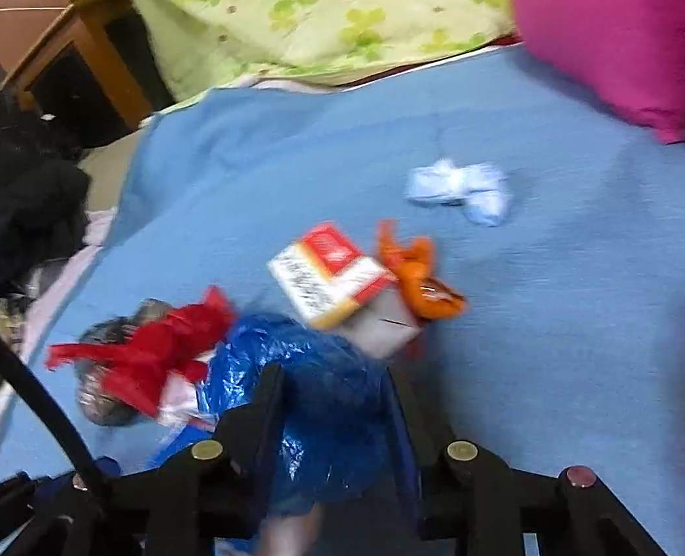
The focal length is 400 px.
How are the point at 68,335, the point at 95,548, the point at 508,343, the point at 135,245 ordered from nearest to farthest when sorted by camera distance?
1. the point at 95,548
2. the point at 508,343
3. the point at 68,335
4. the point at 135,245

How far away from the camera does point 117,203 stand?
2.198ft

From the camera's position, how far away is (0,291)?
1.729ft

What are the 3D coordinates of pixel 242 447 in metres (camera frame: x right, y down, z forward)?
(-0.022, 0.038, 0.083)

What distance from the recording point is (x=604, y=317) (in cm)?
18.6

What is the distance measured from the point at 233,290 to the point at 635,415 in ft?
1.008

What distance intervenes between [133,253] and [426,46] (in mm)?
607

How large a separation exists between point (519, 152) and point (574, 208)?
89 mm

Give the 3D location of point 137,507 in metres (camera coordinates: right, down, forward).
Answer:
(-0.041, 0.047, 0.064)

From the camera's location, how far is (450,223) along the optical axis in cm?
28.2

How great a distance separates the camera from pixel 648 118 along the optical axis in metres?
0.258

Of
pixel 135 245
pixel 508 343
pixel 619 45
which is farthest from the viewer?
pixel 135 245

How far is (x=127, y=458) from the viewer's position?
248 millimetres

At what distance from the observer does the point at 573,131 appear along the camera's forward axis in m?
0.304

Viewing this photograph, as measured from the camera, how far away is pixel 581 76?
1.089ft

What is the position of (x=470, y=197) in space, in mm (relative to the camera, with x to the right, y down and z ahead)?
(89, -55, 267)

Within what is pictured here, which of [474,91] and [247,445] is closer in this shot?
[247,445]

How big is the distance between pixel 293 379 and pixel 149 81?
109.5cm

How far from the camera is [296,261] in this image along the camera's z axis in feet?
0.789

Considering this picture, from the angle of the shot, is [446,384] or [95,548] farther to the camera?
[446,384]

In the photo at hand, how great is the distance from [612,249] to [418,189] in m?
0.148

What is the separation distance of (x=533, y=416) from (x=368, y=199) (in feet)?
0.763
